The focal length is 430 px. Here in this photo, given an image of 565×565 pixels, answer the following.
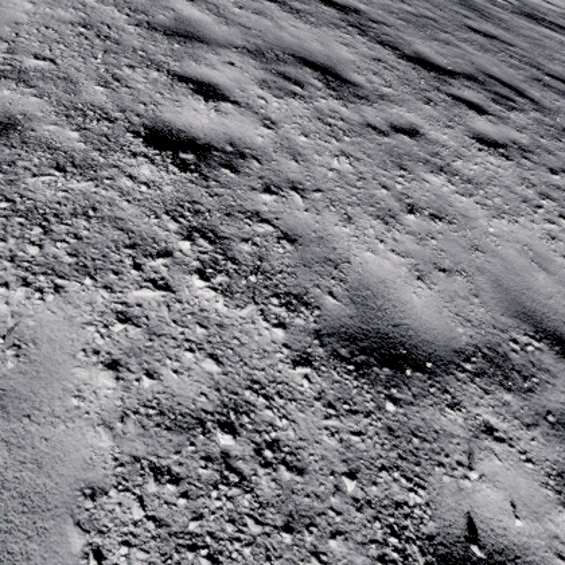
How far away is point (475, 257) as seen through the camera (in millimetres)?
3715

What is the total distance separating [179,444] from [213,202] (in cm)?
166

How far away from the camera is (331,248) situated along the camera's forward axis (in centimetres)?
317

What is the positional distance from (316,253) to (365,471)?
1.40m

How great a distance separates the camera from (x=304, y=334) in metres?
2.61

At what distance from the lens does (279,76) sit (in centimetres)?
468

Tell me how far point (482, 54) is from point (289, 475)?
29.4 ft

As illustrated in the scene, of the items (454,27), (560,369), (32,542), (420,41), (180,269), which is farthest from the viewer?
(454,27)

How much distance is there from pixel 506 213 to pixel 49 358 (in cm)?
421

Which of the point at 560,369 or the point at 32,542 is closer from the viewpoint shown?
the point at 32,542

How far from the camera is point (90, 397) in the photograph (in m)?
1.98

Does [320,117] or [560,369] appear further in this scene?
[320,117]

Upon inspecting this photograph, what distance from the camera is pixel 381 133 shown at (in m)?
4.59

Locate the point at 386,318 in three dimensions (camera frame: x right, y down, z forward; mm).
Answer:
(672, 213, 2929)

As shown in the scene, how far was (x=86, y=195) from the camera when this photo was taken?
2.67 m

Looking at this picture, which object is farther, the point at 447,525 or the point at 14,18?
the point at 14,18

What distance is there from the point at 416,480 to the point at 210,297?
1.41 metres

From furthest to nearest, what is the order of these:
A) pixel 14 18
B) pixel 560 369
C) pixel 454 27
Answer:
pixel 454 27 > pixel 14 18 > pixel 560 369

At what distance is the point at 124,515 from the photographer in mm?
1781

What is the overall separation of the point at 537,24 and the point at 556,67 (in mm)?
4138

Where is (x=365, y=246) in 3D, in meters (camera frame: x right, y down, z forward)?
(0.62, -0.29, 3.31)

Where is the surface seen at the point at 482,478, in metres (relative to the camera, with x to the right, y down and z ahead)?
(1.02, 0.99, 2.46)

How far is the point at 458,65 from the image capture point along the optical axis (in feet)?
23.6
